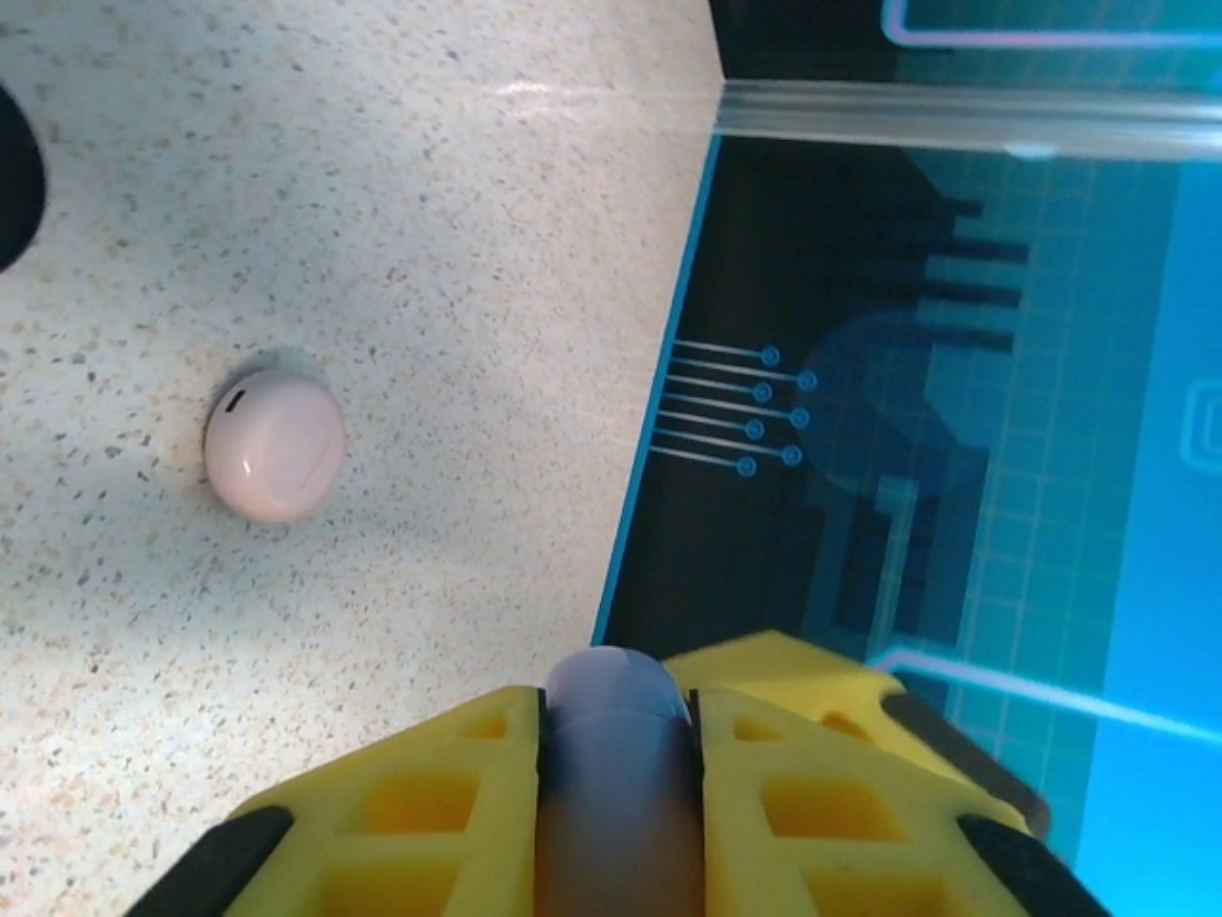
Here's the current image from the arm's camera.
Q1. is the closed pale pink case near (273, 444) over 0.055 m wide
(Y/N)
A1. N

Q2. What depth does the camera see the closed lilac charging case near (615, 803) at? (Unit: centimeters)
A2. Estimated at 7.0 cm.

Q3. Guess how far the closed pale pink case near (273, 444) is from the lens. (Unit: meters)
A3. Maybe 0.226 m.

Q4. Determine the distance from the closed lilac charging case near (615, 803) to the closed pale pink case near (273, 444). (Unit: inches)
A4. Around 7.5 in.

